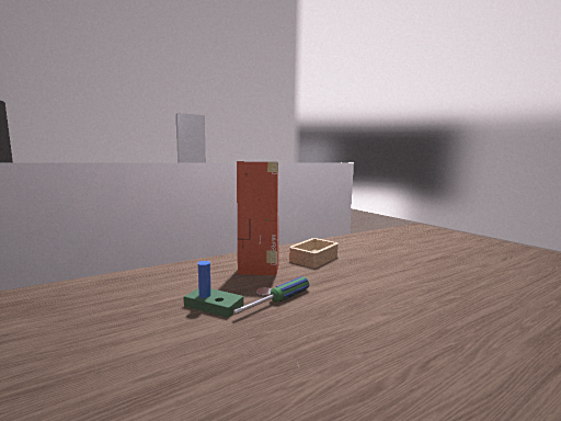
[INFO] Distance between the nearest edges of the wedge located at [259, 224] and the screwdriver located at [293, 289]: 5.6 cm
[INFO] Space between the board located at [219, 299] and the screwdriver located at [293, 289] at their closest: 0.7 cm
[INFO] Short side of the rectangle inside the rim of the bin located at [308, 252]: 4.8 cm
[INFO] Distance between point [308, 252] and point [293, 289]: 13.1 cm
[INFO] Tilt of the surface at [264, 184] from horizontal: 90°
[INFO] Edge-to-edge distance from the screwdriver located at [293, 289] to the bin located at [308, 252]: 8.7 cm
